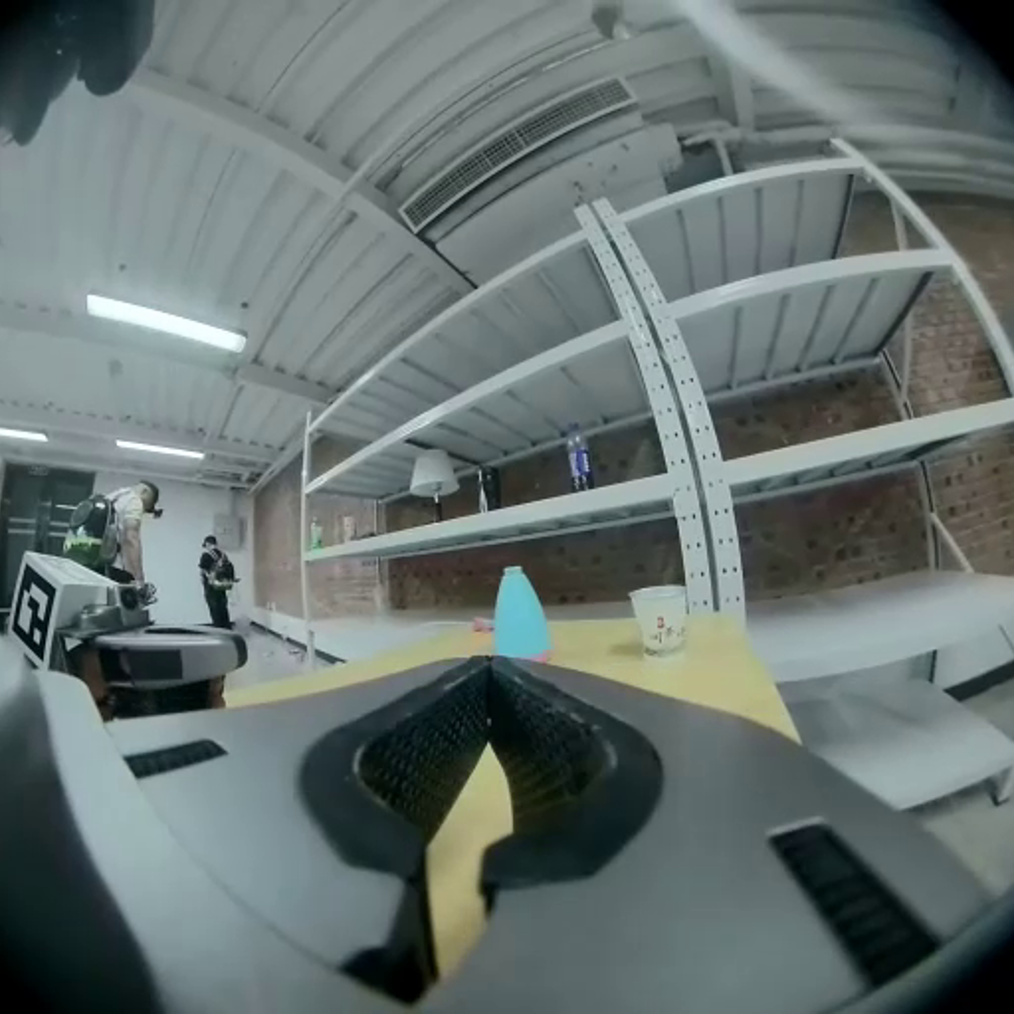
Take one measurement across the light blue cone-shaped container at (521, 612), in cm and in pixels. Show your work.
True span ≈ 7.3 cm
Edge pixels: (494, 613), (545, 613)
Span in the image = 545 − 494 = 51 px
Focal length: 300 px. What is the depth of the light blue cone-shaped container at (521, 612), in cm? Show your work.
Depth = focal length × true span ÷ span in the image = 300 × 7.3 ÷ 51 = 42.9 cm
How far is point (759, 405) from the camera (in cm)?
94.9
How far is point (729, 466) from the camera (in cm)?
52.2
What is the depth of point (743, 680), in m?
0.228
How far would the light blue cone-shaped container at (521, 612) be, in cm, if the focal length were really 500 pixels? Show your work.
Depth = focal length × true span ÷ span in the image = 500 × 7.3 ÷ 51 = 71.6 cm
